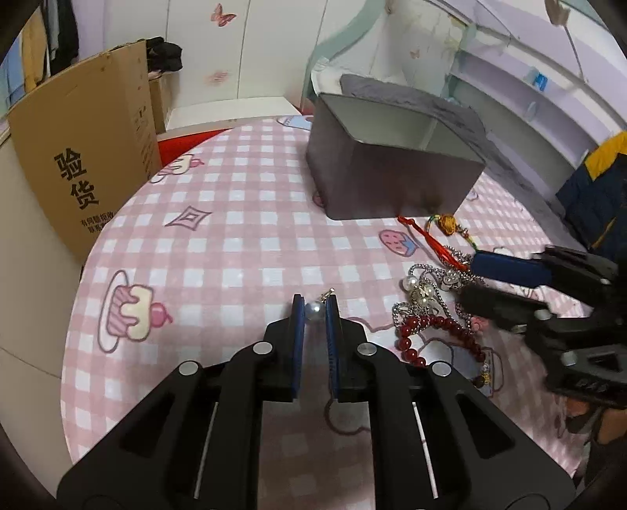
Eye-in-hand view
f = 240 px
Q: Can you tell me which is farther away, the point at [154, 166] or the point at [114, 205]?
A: It would be the point at [154, 166].
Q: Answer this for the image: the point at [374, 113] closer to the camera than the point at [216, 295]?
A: nope
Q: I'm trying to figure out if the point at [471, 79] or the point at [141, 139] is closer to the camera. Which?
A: The point at [141, 139] is closer to the camera.
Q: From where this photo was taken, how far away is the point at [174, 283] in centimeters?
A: Its depth is about 12.4 cm.
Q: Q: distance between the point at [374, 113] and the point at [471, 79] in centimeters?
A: I get 182.6 cm.
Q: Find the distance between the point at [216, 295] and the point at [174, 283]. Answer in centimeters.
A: About 2.8 cm.
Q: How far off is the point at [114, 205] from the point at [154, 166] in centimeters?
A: Approximately 21.7 cm.
